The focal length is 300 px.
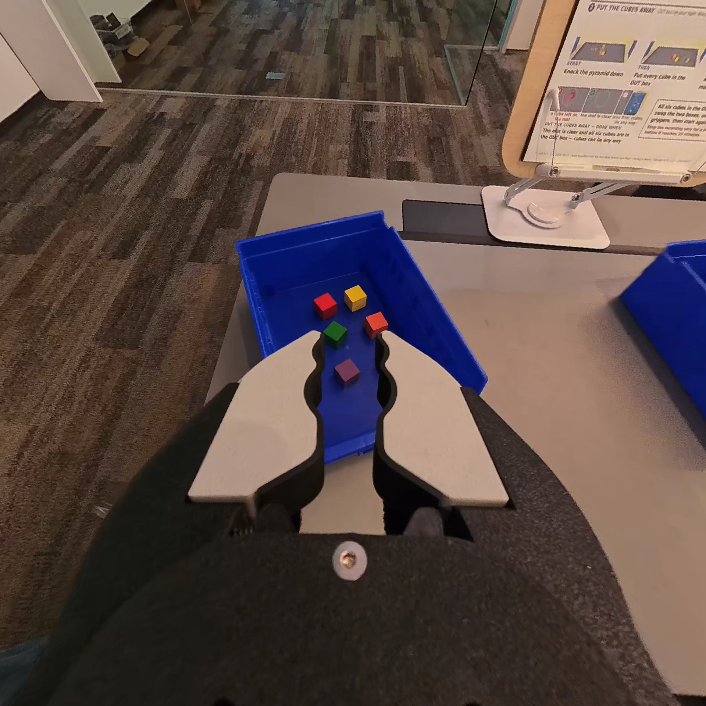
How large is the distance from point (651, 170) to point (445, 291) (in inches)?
12.95

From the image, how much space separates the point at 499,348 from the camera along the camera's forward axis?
1.447ft

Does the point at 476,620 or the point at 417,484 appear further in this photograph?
the point at 417,484

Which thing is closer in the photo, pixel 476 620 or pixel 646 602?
pixel 476 620

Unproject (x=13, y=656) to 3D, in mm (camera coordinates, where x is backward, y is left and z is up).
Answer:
(-585, 670, -600)

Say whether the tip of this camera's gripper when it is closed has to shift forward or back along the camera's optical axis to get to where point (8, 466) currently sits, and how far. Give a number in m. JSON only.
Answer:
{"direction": "forward", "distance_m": 0.853}

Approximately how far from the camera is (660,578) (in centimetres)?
31.1

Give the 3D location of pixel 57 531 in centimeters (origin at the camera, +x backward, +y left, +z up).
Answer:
(-91.4, 91.1, -55.2)

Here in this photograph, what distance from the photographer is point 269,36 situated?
3015 millimetres

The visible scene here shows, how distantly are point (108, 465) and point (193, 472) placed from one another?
1282 millimetres

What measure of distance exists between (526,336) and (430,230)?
0.264 meters

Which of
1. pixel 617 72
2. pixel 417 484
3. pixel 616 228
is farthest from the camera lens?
pixel 616 228

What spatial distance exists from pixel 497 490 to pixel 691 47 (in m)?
0.610

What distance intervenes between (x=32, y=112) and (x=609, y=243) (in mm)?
3551

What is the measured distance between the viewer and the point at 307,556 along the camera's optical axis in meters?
0.050

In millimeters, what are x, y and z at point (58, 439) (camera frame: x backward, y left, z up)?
(-1043, 1037, -304)

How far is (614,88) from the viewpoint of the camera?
0.376 m

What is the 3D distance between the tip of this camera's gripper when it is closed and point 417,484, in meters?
0.088

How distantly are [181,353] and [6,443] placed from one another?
617mm

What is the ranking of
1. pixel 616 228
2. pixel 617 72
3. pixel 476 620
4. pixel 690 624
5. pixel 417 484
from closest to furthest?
pixel 476 620
pixel 417 484
pixel 690 624
pixel 617 72
pixel 616 228

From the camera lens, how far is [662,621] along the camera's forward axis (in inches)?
11.58

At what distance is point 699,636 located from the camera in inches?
11.39

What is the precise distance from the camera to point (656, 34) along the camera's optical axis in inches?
13.57

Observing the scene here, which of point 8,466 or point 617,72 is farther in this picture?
point 8,466

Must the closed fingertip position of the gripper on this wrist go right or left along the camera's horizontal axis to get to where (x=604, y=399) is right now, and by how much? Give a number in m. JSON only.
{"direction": "right", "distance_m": 0.346}

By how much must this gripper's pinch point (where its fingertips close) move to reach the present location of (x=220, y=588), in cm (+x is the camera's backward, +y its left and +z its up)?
(9.9, 1.9, -4.4)

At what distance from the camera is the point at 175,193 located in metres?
1.725
